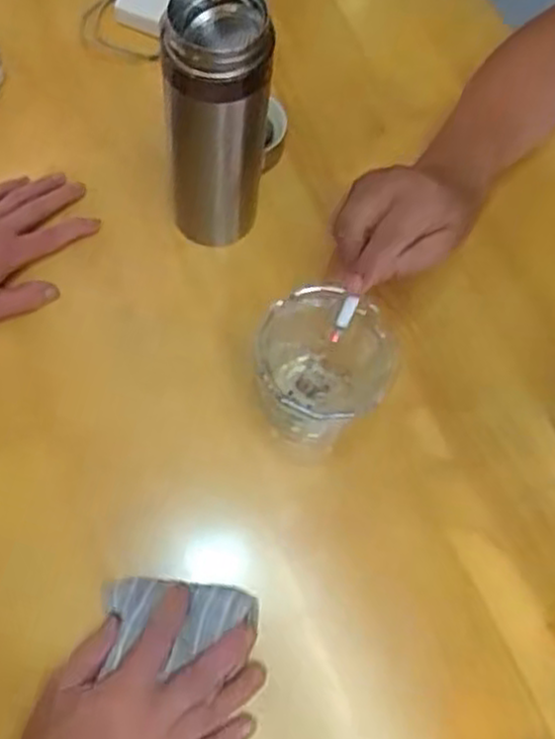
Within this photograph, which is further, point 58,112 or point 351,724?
point 58,112

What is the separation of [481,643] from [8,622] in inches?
13.01

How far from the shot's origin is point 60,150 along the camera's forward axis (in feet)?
2.248

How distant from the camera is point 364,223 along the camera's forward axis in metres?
0.531

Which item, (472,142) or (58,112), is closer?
(472,142)

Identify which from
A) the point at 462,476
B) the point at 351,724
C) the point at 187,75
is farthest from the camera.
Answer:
the point at 462,476

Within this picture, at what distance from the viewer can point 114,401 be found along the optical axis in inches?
24.28

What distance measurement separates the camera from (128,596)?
1.789 feet

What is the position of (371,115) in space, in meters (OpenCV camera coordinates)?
(0.085, -0.243, 0.725)

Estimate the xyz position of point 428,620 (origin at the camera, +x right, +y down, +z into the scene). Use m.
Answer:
(0.101, 0.172, 0.575)

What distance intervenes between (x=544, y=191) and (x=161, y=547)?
0.436 m

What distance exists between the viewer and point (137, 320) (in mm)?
633

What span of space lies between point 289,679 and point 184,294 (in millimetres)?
299

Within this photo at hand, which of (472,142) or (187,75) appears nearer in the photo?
(187,75)

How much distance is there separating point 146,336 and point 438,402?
238 millimetres

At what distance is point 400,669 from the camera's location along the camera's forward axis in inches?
22.33

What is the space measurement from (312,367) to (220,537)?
148 mm

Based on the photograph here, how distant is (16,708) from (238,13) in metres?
0.486

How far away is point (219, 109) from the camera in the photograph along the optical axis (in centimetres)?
57.0

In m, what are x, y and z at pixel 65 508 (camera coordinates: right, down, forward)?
(-0.165, 0.104, 0.589)

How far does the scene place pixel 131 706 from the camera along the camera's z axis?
0.497 m

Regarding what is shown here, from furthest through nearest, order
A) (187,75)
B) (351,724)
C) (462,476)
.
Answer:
(462,476), (351,724), (187,75)

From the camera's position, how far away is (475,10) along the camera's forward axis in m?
0.756
